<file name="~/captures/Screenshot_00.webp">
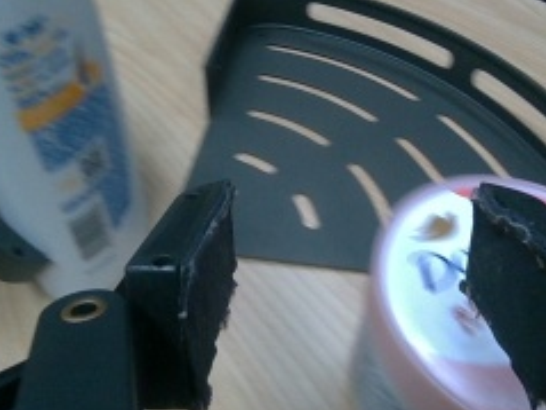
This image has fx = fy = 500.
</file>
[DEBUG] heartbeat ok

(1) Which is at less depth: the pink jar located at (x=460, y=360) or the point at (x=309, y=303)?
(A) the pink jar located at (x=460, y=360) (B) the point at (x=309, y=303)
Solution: A
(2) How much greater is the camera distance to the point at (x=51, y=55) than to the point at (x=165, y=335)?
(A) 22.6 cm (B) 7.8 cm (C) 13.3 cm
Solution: B
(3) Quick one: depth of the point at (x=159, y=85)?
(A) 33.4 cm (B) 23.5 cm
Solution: A
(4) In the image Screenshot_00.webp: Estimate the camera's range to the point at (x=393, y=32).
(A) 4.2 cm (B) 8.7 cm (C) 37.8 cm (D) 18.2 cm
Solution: C
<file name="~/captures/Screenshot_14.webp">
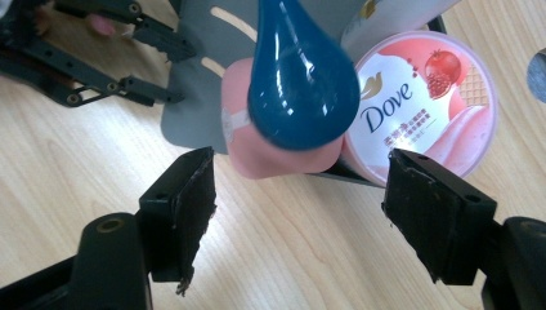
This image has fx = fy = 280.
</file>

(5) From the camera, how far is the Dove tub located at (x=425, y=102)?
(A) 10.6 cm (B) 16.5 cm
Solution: B
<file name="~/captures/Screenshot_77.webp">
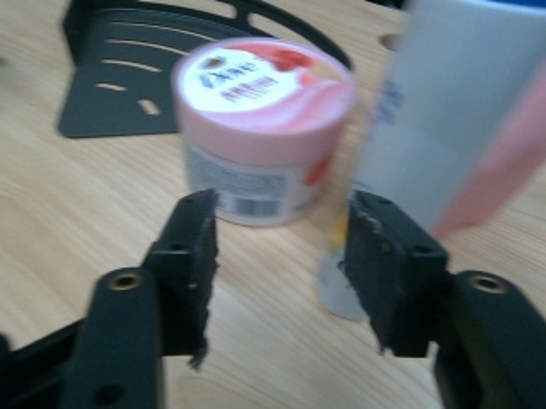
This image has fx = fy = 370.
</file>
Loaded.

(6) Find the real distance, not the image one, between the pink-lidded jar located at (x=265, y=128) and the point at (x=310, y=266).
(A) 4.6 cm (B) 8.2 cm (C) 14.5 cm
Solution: B
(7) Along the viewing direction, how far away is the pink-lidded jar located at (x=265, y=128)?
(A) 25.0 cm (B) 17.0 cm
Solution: B
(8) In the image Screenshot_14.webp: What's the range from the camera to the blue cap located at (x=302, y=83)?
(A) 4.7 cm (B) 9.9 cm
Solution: B
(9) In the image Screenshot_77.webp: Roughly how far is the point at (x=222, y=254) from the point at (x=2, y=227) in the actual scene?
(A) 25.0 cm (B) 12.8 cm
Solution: B
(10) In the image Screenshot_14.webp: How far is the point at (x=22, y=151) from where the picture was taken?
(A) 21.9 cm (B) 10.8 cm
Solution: A
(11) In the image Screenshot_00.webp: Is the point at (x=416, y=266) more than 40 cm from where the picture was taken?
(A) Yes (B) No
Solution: B
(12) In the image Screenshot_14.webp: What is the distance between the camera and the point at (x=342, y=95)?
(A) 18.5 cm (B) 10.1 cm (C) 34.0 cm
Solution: B
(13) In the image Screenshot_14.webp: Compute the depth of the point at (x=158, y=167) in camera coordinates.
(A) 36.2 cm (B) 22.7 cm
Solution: B
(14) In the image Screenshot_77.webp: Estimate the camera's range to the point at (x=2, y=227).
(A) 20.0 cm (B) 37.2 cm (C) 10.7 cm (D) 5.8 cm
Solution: A
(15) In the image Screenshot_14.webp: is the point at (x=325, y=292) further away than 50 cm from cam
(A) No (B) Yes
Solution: A
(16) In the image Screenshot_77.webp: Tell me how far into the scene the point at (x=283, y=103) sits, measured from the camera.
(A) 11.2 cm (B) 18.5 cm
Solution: B
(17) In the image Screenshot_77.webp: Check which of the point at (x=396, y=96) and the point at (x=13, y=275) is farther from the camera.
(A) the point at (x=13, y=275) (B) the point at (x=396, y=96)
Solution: A
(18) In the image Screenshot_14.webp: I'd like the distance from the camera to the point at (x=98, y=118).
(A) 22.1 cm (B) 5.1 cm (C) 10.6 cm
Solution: A
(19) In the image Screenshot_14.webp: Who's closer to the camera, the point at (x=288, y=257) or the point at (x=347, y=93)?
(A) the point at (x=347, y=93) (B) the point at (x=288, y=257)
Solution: A
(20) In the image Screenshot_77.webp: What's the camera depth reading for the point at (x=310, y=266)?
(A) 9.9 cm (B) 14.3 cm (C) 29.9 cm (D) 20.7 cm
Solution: D
